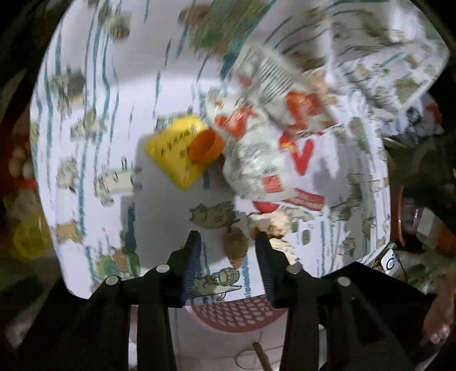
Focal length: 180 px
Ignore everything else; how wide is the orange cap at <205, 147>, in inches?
1.3 inches

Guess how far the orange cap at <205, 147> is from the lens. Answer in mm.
145 millimeters

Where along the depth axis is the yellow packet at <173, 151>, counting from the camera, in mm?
151 millimeters

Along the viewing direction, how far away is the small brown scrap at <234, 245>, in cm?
16.1 centimeters

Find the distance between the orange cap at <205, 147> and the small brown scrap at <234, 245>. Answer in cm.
9.4 centimeters

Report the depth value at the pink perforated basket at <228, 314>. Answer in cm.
32.0 centimeters

